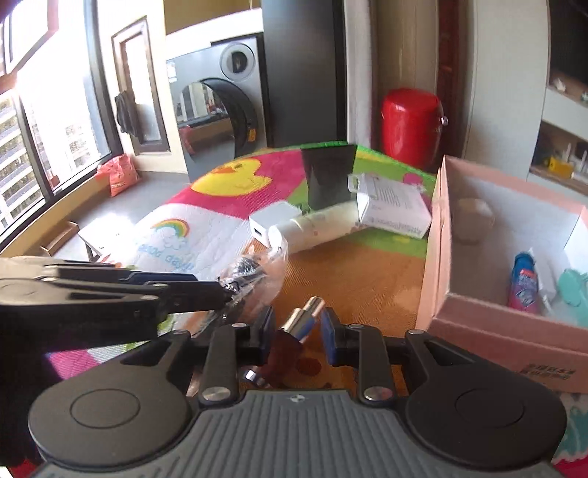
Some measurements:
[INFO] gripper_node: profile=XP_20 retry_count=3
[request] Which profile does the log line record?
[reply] The log line records the profile XP_20.
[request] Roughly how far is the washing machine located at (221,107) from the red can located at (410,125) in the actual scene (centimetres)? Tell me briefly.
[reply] Roughly 77.9 centimetres.
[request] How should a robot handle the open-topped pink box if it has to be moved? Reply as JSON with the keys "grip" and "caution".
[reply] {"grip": "support it from opposite sides and keep it level", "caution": "move slowly so the loose items inside do not spill"}
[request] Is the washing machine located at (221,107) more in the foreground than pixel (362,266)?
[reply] No.
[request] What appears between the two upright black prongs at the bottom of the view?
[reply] A dark red item with a shiny silver end
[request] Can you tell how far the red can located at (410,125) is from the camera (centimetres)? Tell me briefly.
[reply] The camera is 90.8 centimetres from the red can located at (410,125).
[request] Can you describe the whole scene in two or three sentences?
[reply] Black gripper parts reach over a surface covered with a brightly coloured cloth, where several small items and an open box are laid out. Behind it is a room with a front-loading washing machine and a tall dark appliance. Large windows on the left look out towards a building.
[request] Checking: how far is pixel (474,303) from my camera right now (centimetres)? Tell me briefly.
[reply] I'd say 10.8 centimetres.
